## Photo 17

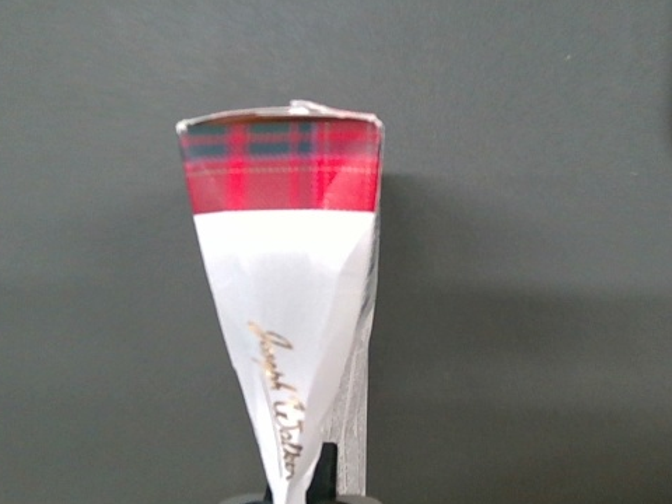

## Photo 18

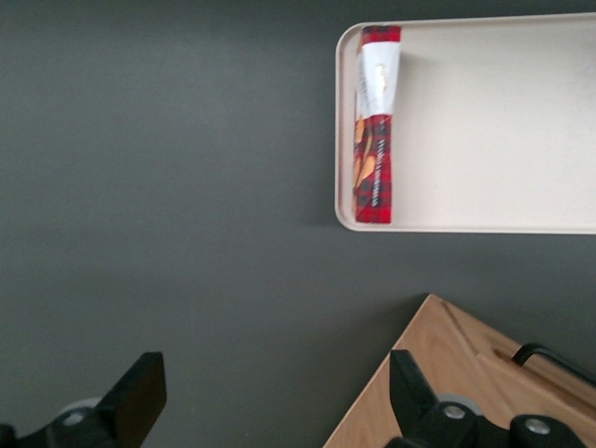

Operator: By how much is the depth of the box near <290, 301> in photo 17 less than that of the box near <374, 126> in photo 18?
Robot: 328 mm
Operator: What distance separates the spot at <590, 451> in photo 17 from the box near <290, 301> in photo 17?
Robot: approx. 226 mm
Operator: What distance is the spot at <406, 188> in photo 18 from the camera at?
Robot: approx. 520 mm
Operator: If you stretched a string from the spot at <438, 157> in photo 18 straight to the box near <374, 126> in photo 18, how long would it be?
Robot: approx. 115 mm
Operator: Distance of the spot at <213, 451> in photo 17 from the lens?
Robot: approx. 285 mm
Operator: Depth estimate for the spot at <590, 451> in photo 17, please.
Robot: approx. 271 mm
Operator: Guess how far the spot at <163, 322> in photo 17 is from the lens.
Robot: approx. 275 mm
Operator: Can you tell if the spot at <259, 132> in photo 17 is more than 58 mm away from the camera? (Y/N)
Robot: Y
